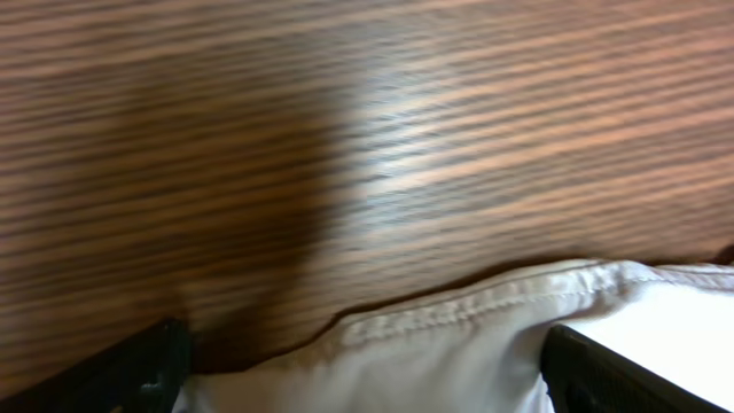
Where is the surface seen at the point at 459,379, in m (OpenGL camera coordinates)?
(0.026, -0.048, -0.105)

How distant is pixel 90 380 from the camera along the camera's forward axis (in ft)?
0.21

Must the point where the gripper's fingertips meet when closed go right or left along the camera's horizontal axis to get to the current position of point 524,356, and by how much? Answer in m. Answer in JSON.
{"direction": "right", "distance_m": 0.046}

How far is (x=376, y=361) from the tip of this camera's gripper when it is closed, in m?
0.01

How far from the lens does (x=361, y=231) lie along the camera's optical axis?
0.10 metres

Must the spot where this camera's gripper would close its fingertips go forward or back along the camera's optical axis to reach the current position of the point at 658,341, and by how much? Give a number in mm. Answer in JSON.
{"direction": "forward", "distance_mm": 18}

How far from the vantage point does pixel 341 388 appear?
0.333 ft

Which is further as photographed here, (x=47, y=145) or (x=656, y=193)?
(x=656, y=193)

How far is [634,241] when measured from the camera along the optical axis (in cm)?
11.7

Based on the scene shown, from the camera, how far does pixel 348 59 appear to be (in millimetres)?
96

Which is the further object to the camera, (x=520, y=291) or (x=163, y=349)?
(x=520, y=291)

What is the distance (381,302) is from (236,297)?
0.132 feet

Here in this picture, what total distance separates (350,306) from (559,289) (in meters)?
0.06

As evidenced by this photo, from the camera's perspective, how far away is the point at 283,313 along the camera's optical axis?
0.10 meters

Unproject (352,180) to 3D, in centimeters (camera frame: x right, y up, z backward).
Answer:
(-0.4, 0.7, -10.1)

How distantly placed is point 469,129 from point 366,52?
3.5cm

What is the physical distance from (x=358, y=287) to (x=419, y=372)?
0.096ft

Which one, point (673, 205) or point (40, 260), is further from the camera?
point (673, 205)

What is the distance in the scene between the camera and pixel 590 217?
4.47 inches

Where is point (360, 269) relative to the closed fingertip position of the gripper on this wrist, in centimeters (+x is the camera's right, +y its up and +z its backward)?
(-0.1, 1.6, -1.0)

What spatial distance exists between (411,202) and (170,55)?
0.235 ft

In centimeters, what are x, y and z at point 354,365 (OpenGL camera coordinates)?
(-0.4, -4.3, -10.2)

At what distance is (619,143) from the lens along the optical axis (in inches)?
4.38

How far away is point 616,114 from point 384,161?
7.1 cm

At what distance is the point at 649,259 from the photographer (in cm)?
11.9
